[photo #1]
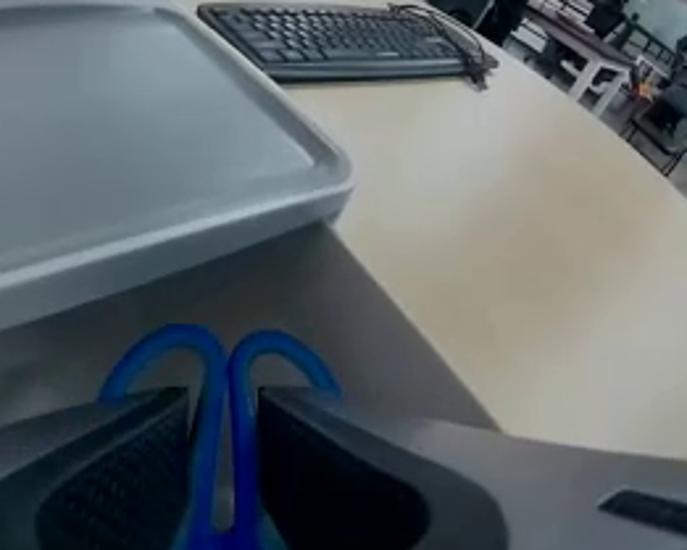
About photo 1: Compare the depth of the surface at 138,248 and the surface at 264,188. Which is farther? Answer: the surface at 264,188
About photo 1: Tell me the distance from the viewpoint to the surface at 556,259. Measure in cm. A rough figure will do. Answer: roughly 31 centimeters
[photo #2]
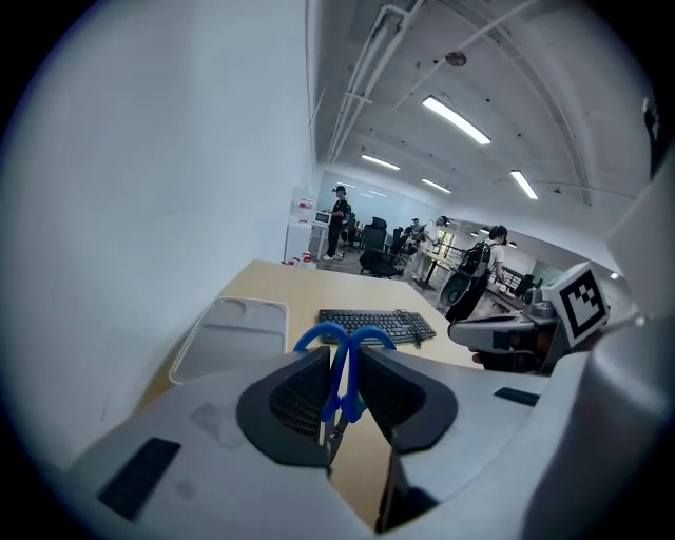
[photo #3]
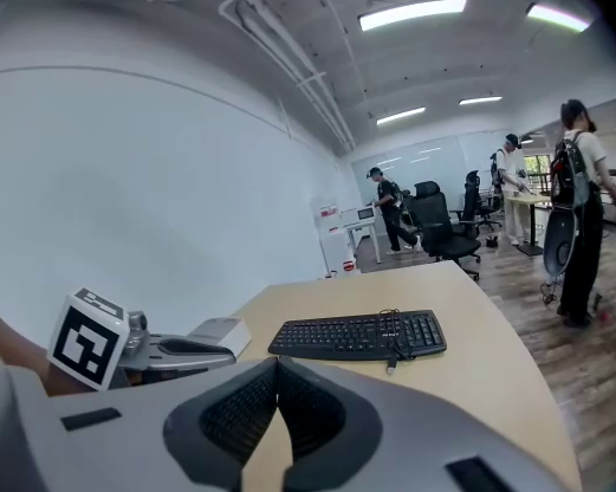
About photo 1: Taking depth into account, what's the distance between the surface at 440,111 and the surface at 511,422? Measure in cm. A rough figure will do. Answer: roughly 30 centimeters
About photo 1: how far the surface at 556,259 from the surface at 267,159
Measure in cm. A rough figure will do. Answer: roughly 27 centimeters
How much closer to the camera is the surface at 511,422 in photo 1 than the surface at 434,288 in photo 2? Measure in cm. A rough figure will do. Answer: 317 centimeters
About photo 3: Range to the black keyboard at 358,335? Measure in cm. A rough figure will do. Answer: roughly 40 centimeters
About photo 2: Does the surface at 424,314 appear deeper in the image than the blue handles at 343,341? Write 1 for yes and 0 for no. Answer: 1
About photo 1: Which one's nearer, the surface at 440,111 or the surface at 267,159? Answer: the surface at 267,159
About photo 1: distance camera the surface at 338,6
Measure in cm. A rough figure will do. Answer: roughly 44 centimeters
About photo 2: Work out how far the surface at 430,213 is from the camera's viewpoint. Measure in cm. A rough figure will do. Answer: roughly 515 centimeters
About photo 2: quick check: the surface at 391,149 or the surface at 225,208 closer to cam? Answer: the surface at 225,208
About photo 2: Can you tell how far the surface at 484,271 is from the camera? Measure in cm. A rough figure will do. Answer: roughly 137 centimeters
